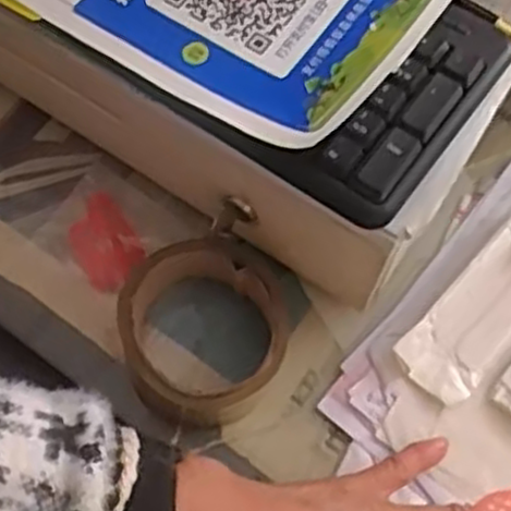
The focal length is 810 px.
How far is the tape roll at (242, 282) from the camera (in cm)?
44.3
